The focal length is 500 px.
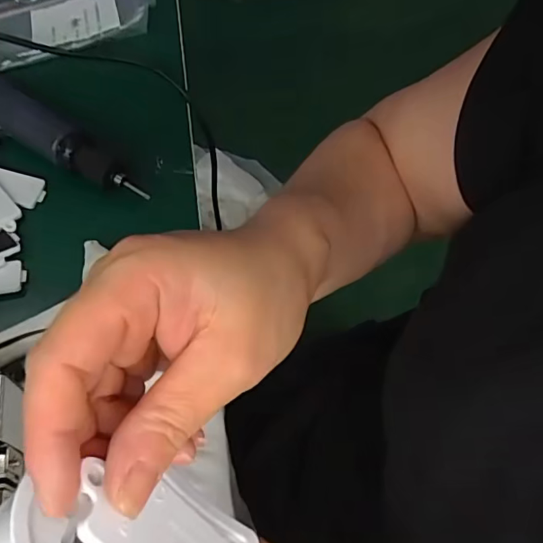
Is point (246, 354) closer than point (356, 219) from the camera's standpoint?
Yes

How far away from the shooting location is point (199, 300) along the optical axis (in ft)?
0.524

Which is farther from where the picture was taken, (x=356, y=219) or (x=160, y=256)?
(x=356, y=219)

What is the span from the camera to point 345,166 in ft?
0.998

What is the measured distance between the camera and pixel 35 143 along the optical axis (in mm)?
455

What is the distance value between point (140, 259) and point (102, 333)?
0.026 meters

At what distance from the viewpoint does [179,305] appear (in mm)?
157

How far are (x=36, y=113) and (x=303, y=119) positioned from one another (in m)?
1.308

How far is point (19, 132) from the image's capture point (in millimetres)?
457

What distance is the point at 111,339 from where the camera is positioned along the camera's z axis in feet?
0.473

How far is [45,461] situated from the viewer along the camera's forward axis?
132 mm

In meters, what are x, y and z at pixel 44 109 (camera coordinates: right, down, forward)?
(-0.216, -0.152, 0.465)

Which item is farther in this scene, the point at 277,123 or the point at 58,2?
the point at 277,123

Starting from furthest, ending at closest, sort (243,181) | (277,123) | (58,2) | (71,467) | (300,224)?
(277,123) > (243,181) > (58,2) > (300,224) > (71,467)

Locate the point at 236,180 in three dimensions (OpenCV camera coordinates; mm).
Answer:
(-69, -166, 931)

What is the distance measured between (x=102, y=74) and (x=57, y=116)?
0.080 meters

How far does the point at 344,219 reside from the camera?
0.859ft

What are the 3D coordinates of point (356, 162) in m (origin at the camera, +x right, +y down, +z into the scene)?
(0.049, -0.064, 0.309)

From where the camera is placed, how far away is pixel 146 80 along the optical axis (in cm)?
51.4

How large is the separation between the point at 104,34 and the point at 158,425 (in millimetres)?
513

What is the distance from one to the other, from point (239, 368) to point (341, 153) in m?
0.194

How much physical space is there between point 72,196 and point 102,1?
263 mm

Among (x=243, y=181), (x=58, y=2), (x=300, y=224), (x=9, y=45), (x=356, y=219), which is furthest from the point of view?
(x=243, y=181)
